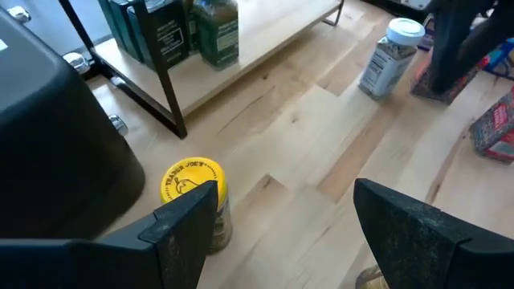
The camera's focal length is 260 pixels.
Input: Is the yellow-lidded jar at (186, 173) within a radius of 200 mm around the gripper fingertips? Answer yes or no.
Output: Yes
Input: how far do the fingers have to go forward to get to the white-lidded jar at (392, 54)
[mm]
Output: 273 mm
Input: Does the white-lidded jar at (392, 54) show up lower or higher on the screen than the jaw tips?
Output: Higher
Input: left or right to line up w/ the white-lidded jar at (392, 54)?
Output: Right
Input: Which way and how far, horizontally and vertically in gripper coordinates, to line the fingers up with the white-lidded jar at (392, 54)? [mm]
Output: Right 168 mm / up 53 mm
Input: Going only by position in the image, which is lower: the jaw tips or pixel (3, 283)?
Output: Pixel (3, 283)
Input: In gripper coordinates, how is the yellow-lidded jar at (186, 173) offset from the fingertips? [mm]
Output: Left 65 mm / down 32 mm / forward 83 mm
